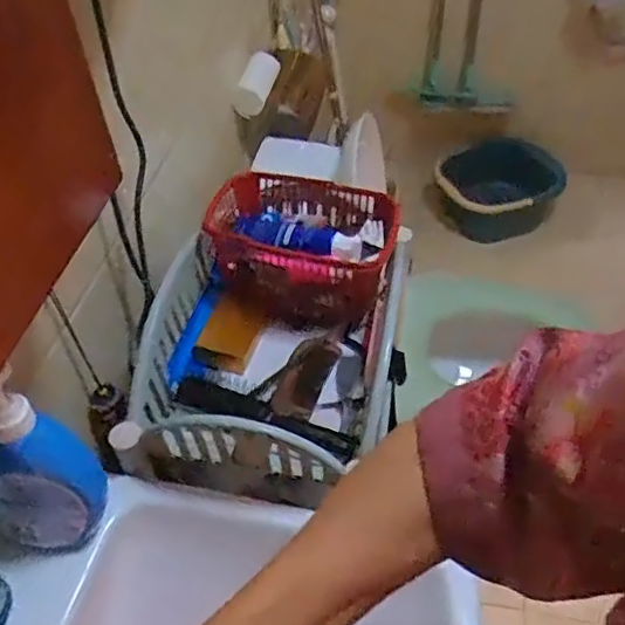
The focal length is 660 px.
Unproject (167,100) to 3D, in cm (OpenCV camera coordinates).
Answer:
(-26.9, -39.6, 123.1)

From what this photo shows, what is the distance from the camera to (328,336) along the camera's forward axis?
73.1 centimetres

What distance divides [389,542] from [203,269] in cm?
48.3

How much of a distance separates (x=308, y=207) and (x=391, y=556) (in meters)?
0.52

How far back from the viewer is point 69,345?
2.364ft

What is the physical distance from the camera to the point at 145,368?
2.176ft

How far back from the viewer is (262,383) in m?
0.71

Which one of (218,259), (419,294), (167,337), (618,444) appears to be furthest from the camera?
(419,294)

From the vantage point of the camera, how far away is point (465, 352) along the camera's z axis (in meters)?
1.33

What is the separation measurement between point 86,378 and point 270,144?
63.5 cm

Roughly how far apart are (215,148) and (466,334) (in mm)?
608

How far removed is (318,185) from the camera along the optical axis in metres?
0.78

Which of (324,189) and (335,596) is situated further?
(324,189)

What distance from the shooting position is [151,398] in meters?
0.65

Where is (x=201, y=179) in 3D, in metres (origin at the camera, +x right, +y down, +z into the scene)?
(-0.224, -0.270, 1.340)

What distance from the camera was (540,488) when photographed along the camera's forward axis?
1.064 ft

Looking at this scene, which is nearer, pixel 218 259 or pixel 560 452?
pixel 560 452

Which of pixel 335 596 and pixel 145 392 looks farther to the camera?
pixel 145 392

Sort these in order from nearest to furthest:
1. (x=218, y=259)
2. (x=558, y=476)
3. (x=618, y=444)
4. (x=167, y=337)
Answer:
(x=618, y=444) < (x=558, y=476) < (x=167, y=337) < (x=218, y=259)

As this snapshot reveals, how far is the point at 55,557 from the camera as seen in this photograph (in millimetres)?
579

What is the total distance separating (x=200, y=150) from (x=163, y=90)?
0.13 meters

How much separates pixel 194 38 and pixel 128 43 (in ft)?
0.60

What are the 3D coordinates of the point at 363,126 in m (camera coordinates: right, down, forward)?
(0.083, -0.302, 1.075)
